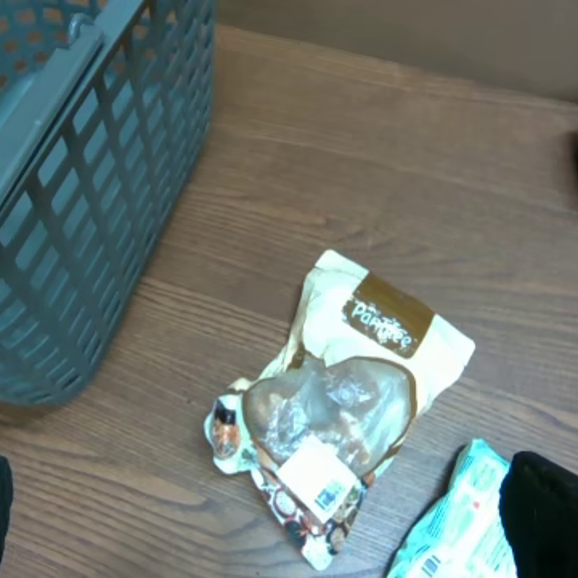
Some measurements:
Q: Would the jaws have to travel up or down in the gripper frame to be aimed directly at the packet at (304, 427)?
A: You'd move down.
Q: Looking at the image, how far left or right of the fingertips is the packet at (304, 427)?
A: 1.6 in right or so.
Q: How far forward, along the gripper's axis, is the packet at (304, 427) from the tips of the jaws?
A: About 9.1 in.
